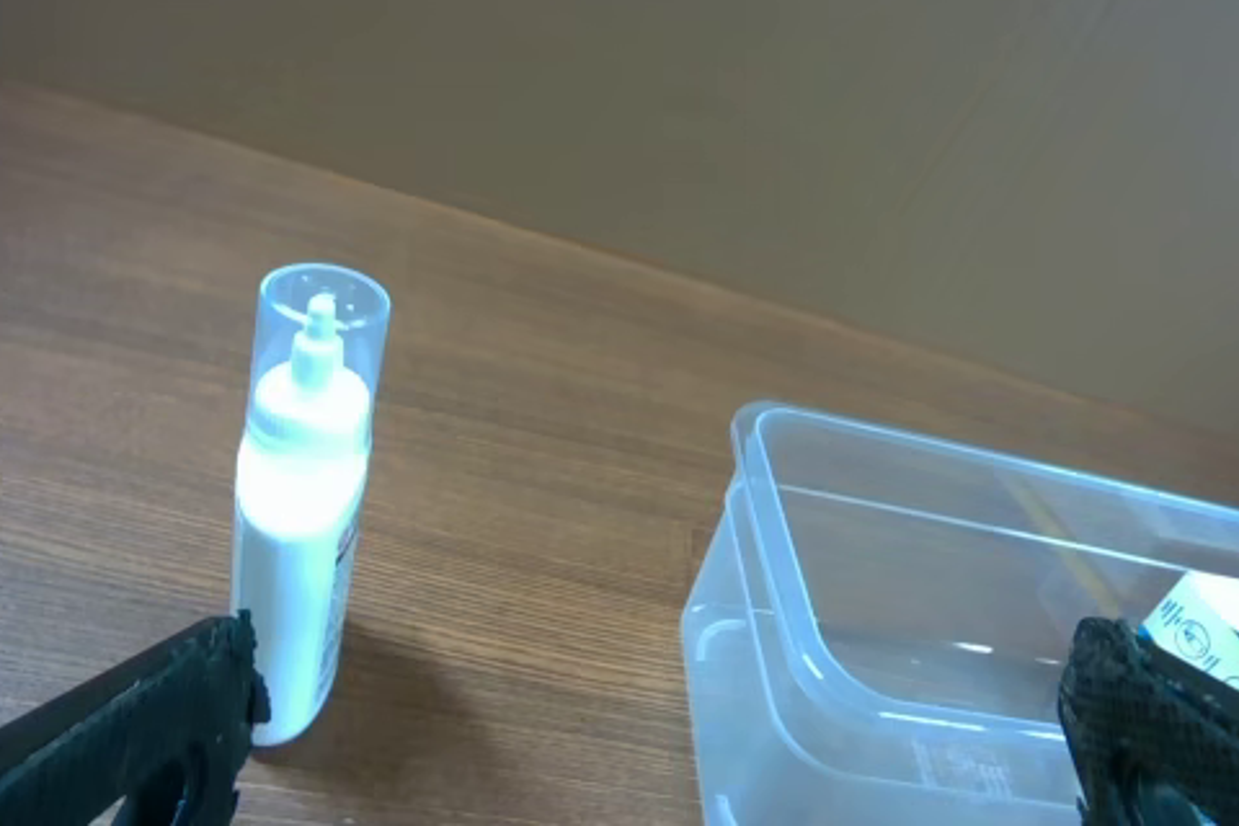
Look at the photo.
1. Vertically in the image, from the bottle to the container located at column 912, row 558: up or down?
Down.
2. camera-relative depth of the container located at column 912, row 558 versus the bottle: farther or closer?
Farther.
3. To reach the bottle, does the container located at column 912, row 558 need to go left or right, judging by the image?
Left.
